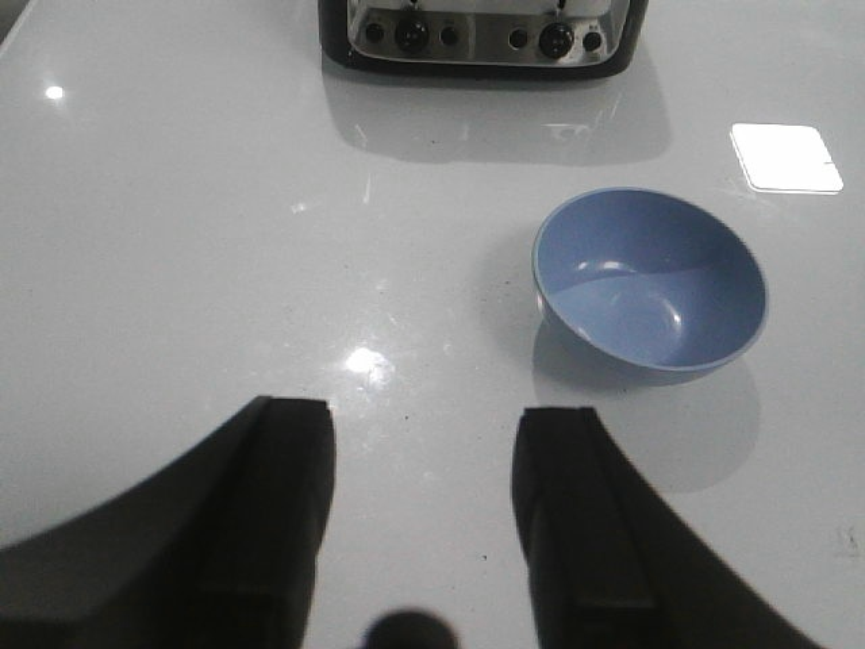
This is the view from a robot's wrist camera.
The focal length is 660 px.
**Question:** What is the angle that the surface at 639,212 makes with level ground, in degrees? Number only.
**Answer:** 64

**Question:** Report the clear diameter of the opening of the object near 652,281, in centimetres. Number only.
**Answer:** 12.8

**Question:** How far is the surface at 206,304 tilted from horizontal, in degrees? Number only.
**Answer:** 0

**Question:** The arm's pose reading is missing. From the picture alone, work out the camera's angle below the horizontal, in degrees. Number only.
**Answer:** 56

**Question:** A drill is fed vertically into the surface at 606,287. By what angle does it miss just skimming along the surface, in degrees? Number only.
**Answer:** 77

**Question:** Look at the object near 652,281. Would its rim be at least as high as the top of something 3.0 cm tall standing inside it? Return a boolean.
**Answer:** true

